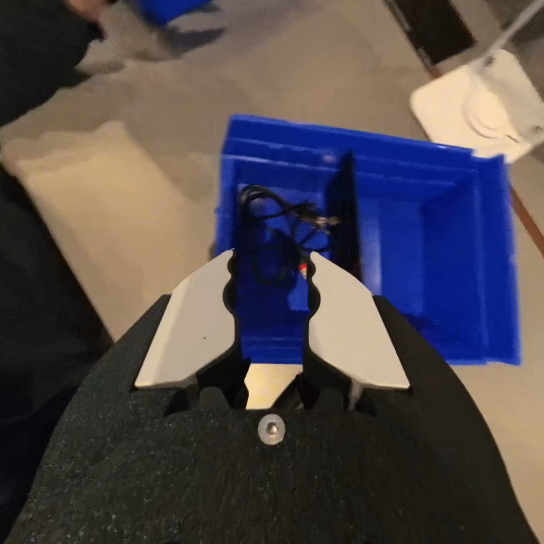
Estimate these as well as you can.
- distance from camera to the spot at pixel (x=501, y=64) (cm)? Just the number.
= 37.3
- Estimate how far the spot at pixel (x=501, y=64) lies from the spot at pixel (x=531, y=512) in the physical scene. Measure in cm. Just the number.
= 67.0
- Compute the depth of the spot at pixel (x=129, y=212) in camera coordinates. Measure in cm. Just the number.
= 27.9
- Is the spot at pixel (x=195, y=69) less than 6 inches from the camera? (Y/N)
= N
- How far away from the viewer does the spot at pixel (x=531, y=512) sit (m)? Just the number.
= 0.310
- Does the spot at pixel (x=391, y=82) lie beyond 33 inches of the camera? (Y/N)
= N
